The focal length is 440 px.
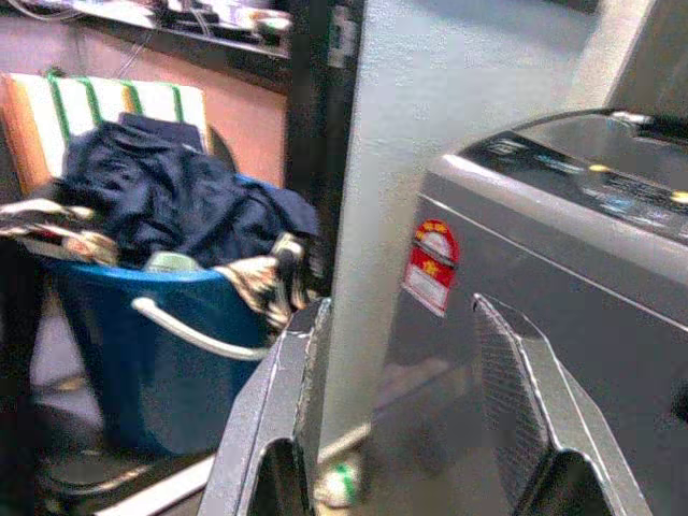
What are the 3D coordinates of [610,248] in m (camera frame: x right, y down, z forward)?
(0.216, -0.006, 0.361)

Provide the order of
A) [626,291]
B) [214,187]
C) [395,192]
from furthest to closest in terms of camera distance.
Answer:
[395,192] > [214,187] > [626,291]

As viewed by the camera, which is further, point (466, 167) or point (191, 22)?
point (191, 22)

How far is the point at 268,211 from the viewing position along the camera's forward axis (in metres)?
0.495

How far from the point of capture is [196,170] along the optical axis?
0.557 meters

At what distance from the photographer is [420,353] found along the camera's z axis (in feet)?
1.815

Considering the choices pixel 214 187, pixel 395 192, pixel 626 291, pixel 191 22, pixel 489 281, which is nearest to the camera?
pixel 626 291

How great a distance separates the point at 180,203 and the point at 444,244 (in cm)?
30.6

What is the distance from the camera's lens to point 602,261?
0.365 m

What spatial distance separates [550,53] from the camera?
2.597ft

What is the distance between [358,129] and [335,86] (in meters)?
0.063

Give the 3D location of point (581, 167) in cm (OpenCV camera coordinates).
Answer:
(23.9, -9.1, 45.0)

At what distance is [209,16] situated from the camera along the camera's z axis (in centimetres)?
107.6

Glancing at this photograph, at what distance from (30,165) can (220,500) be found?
0.617 m

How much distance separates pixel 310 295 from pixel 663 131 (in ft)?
1.813

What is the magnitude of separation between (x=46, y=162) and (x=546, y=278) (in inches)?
22.77

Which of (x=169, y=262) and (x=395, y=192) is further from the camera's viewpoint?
(x=395, y=192)

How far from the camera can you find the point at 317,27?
55.5 centimetres

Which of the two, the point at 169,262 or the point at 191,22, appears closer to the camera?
the point at 169,262

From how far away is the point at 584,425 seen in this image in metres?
0.068

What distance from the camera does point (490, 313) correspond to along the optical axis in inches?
3.83

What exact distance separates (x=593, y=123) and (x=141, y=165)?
24.08 inches

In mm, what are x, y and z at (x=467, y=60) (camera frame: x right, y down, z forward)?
(181, -296, 665)
